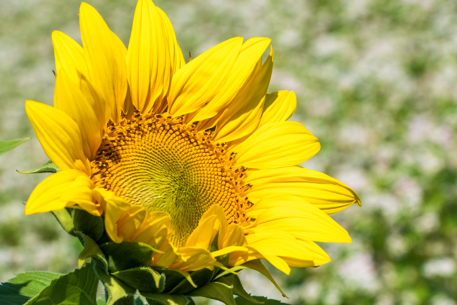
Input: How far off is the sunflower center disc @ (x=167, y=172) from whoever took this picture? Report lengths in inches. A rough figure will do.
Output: 14 in
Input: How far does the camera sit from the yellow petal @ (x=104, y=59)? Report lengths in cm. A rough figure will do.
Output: 33 cm
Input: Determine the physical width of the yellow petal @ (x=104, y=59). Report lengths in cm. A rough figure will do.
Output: 2 cm
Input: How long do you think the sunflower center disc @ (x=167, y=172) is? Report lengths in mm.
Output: 91 mm
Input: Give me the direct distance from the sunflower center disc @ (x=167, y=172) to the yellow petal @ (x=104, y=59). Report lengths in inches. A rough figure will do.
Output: 3 in
